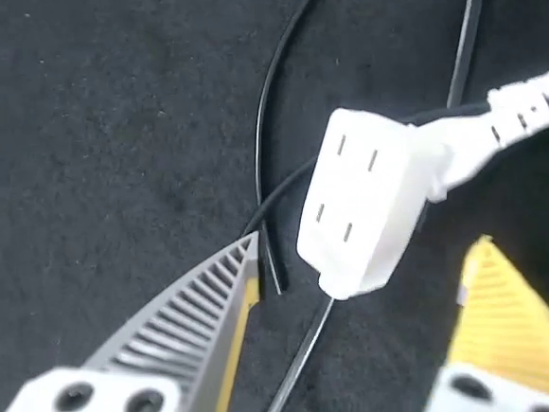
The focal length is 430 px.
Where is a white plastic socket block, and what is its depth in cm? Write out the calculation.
Location: (374, 179)
Opposite edges: (339, 298), (394, 121)
Span in the image = √((394 - 339)² + (298 - 121)²) = 185 px
Actual span ≈ 5.0 cm
Depth = focal length · actual span / span in the image = 430 · 5.0 / 185 = 11.6 cm
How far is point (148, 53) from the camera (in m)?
0.17
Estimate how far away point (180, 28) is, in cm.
16.4
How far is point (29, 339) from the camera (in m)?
0.18
